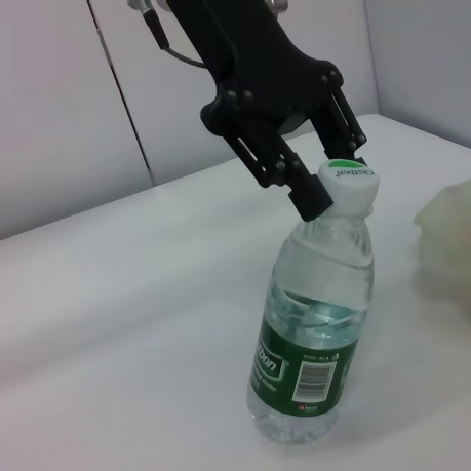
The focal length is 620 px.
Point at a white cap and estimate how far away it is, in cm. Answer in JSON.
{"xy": [350, 182], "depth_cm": 33.6}
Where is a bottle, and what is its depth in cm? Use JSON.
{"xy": [322, 276], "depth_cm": 34.5}
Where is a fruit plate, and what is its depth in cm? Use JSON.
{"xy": [464, 216], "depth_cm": 53.4}
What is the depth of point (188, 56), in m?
0.838
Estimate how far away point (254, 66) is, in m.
0.334
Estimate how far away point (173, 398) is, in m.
0.466
